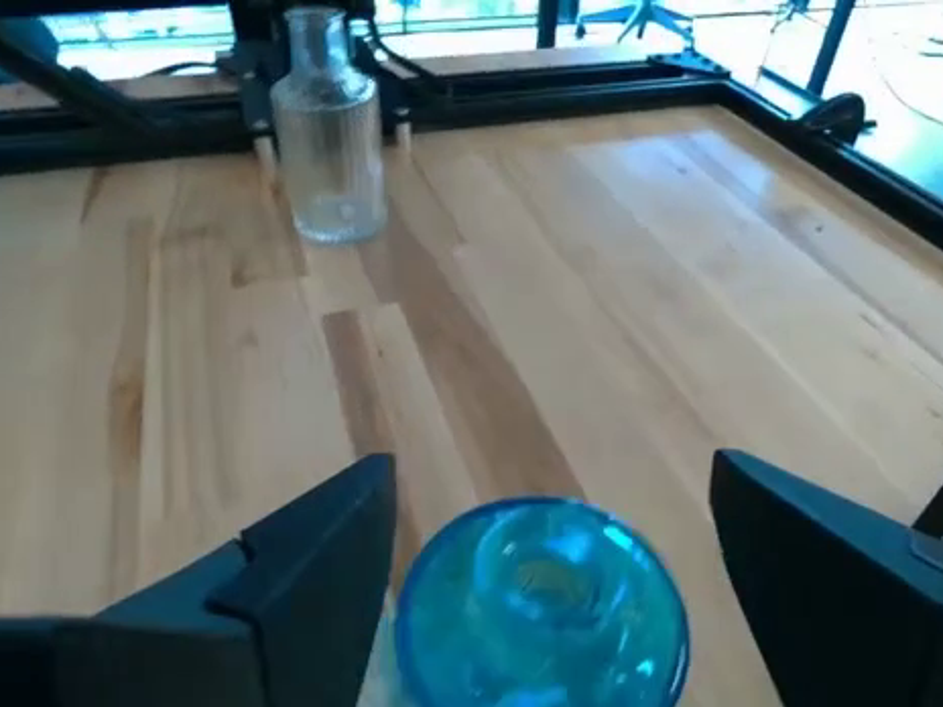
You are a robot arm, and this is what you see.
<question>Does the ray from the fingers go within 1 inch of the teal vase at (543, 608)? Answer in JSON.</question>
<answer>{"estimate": false}</answer>
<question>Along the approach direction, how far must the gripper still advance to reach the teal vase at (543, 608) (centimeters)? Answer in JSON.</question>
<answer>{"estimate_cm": 2.4}</answer>
